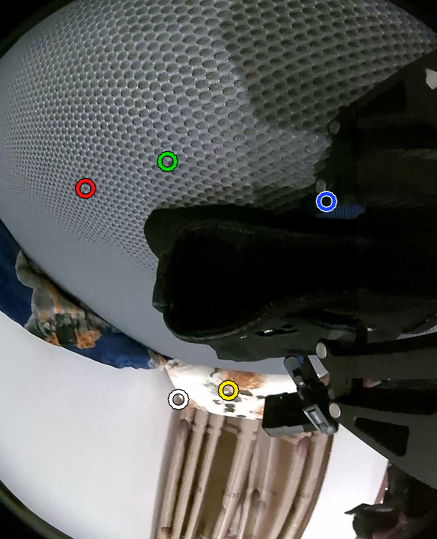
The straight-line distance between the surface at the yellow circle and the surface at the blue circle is 83 cm.
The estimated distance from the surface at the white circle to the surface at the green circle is 131 cm.
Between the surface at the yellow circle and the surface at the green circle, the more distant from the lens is the surface at the yellow circle.
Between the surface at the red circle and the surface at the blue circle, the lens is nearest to the surface at the blue circle.
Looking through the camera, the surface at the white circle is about 107 cm away.
